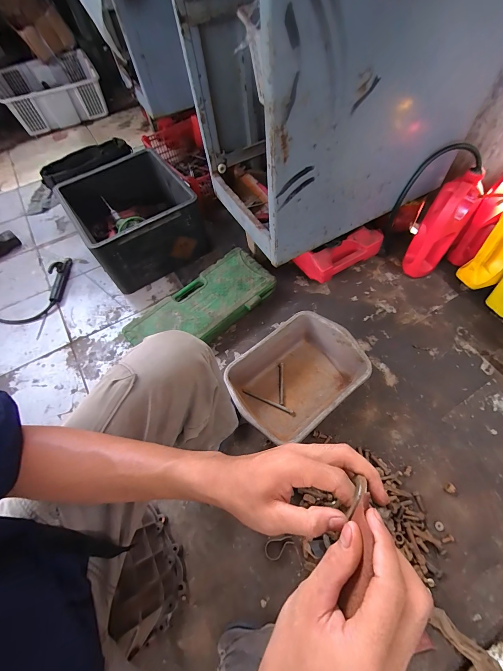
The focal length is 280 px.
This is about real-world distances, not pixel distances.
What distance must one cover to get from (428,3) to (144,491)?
84.4cm

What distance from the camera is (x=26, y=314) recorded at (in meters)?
1.020

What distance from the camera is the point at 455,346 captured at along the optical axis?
0.838 meters

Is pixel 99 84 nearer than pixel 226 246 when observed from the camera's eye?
No

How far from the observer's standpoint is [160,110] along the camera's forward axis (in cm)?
136.5

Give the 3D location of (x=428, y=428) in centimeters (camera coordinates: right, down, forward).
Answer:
(48.3, 25.8, 72.0)

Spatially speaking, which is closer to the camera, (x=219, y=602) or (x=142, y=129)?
(x=219, y=602)

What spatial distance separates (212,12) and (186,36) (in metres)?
0.080

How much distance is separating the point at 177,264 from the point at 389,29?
2.692 feet

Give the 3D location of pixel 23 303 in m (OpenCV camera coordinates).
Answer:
(-0.780, -0.098, 1.047)

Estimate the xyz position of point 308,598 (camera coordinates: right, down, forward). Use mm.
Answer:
(39, 177, 175)

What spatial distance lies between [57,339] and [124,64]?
1127mm

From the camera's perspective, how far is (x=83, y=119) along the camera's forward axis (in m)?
1.625

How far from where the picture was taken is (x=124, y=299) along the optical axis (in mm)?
1048

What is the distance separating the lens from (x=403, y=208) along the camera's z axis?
97.1 centimetres

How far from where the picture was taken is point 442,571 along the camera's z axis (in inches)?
21.81

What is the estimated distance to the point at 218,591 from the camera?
0.577 metres

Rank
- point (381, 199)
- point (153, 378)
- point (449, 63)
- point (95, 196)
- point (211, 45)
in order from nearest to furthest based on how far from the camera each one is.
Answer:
point (153, 378)
point (449, 63)
point (211, 45)
point (381, 199)
point (95, 196)

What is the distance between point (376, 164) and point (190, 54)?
0.493m

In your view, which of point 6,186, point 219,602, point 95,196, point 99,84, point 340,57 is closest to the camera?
point 340,57

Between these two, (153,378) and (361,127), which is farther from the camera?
(361,127)

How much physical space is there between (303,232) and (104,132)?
1.509 m

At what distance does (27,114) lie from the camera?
4.932 ft
